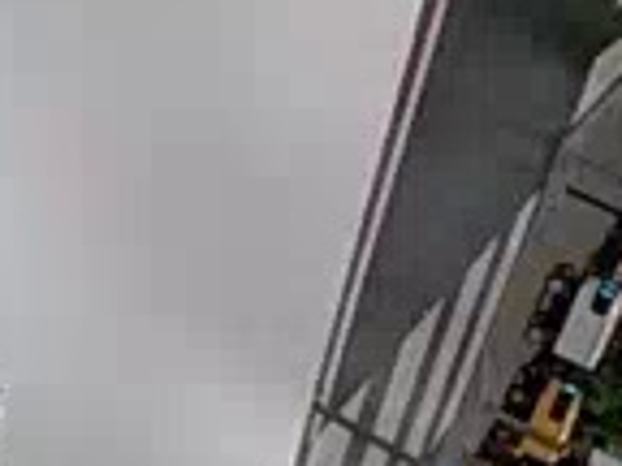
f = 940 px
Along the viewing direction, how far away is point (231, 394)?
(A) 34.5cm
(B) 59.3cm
B
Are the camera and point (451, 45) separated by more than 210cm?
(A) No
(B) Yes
B
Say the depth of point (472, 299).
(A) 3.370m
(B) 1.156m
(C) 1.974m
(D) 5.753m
D
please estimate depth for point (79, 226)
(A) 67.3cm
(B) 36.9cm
B
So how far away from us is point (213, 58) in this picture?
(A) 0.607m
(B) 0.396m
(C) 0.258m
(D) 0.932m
B
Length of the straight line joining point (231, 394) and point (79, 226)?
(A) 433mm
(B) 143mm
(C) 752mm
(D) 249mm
D
